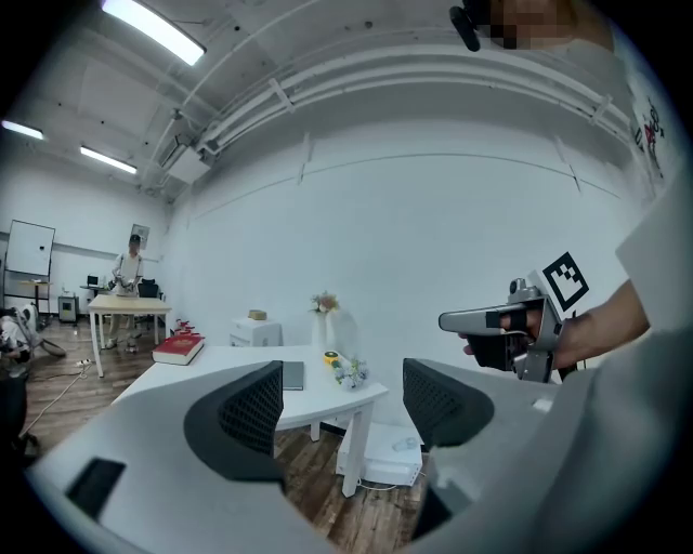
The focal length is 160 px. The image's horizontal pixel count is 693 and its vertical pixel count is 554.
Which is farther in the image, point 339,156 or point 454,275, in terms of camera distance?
point 339,156

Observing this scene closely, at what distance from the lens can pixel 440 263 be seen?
93.6 cm

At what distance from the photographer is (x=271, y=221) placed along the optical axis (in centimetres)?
148.9

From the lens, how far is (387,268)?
1.05 metres

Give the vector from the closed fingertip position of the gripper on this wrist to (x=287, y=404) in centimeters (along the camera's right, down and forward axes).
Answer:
(-19.4, 35.2, 32.6)

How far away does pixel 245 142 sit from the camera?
2.06m

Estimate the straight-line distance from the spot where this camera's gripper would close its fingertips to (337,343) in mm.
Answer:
1077

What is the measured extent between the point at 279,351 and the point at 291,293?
20.33 inches

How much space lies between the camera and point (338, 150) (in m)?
1.32

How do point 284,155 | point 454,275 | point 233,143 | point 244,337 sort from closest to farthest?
point 454,275 < point 244,337 < point 284,155 < point 233,143

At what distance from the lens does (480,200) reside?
2.843ft

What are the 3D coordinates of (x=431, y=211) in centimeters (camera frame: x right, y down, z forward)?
(57.8, -45.2, 98.3)

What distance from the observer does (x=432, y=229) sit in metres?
0.97

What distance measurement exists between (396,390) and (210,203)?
11.297ft

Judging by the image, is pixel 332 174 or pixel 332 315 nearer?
pixel 332 315

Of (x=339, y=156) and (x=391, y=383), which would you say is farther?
(x=339, y=156)

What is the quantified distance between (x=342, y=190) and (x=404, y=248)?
0.69 metres

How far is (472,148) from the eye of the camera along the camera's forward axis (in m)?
0.89

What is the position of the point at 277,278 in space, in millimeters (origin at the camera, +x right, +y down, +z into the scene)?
(-587, 1, 1361)

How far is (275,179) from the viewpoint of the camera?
157.2 cm

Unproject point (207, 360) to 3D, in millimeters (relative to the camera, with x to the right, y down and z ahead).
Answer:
(-645, 387, 584)

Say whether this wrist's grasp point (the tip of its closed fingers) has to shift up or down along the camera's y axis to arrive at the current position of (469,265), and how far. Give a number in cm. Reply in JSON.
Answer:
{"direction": "up", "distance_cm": 13.3}

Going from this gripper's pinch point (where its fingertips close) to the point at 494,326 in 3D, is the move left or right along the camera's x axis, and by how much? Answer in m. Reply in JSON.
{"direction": "right", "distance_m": 0.162}

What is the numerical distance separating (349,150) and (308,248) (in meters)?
0.99

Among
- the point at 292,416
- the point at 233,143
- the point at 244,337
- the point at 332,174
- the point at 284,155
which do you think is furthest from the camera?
the point at 233,143

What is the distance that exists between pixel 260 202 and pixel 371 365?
6.223 feet

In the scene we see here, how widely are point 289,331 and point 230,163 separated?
295.3 centimetres
